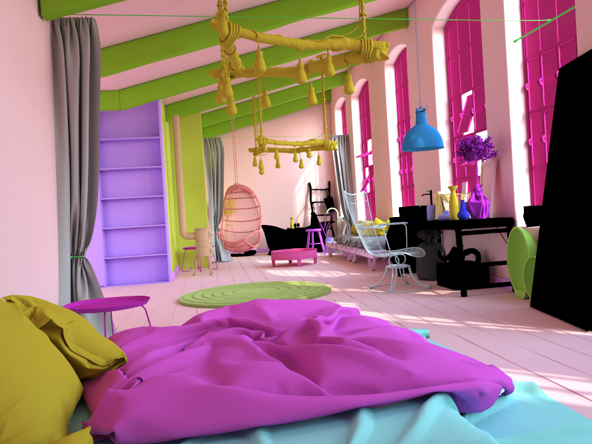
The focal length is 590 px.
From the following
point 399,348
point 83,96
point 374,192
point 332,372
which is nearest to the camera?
point 332,372

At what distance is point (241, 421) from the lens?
208 cm

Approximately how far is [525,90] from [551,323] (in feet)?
9.34

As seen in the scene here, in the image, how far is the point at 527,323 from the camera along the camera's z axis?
4.73 m

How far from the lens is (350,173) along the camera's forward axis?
1354 cm

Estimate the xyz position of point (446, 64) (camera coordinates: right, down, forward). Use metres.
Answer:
(2.16, -2.26, 8.35)

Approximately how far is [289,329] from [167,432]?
97 cm

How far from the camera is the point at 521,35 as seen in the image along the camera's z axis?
6.33m

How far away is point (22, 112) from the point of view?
405 centimetres

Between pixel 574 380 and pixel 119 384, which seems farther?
pixel 574 380

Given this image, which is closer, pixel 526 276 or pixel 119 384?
pixel 119 384

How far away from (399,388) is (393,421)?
0.19 m

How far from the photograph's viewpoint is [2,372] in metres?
1.95

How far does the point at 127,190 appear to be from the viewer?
9.63 metres

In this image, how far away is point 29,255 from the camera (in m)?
4.01

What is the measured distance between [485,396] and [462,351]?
153 centimetres

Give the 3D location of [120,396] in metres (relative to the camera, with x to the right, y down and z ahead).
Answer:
(-0.62, 0.61, 2.08)

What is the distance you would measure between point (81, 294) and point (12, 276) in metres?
1.21

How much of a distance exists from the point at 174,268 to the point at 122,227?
1.61 meters

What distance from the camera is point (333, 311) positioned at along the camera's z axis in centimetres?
321

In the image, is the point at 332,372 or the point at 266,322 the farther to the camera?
the point at 266,322

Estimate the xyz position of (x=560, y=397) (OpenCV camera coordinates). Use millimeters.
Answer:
(1341, 889, 2943)

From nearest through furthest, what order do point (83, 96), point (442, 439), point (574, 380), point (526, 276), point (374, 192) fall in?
point (442, 439) → point (574, 380) → point (83, 96) → point (526, 276) → point (374, 192)
